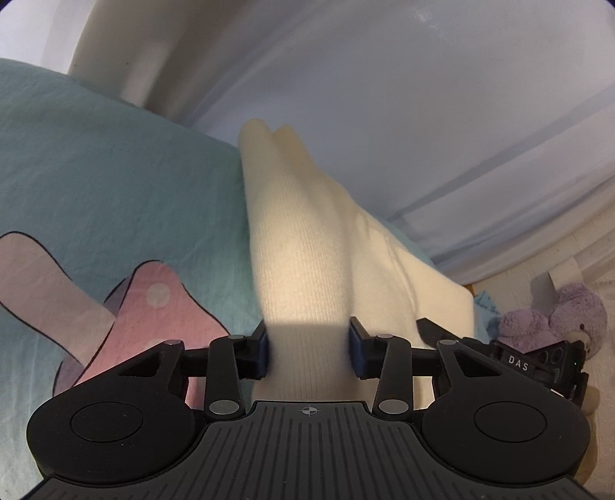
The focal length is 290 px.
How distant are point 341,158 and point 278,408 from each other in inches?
11.29

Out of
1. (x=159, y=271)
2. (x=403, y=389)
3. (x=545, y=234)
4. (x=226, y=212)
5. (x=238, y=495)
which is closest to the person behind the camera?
(x=238, y=495)

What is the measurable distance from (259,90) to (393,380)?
0.243m

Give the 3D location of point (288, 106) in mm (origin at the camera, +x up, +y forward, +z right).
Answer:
(135, 241, -20)

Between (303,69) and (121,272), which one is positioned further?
(303,69)

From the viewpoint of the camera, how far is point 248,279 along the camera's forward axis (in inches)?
7.29

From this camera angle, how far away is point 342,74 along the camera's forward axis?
214mm

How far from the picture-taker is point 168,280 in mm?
144

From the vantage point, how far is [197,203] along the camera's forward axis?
18.3 cm

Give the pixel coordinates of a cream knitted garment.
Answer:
(304, 265)

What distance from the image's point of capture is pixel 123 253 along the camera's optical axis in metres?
0.130

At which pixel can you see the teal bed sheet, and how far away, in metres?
(115,184), 0.142 metres

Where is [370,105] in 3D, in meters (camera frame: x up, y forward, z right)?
(0.141, 0.246, 0.058)

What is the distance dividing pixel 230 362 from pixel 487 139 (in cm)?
36.3

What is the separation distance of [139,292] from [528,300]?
0.817 m

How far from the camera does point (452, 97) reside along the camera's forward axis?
0.236 meters

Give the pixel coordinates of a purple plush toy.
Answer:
(557,319)

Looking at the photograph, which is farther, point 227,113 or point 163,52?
point 227,113

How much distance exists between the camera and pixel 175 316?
0.449 feet

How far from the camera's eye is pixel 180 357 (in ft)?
0.267
